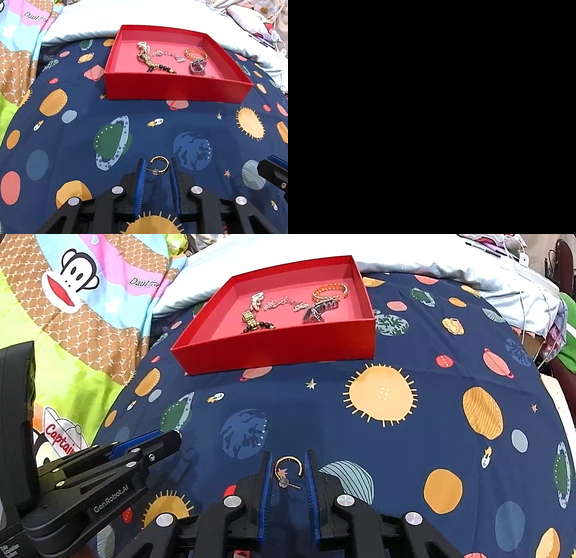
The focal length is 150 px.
The direct distance between the planet-print bedsheet at (85, 102) and the surface at (102, 154) works out to 9 centimeters.
The distance from the camera to the planet-print bedsheet at (85, 102) is 21 centimeters.
Along the camera's viewing axis, the surface at (153, 10) is 52 centimeters out.
The estimated depth of the surface at (211, 92) from the camera is 21 centimeters.
Between the surface at (35, 137) and the surface at (229, 191), the one lying at greater depth is the surface at (35, 137).
Between the surface at (211, 92) and the surface at (229, 191), the distance is 15 centimeters.
The distance from the surface at (111, 101) to the surface at (69, 181) is 13 centimeters.
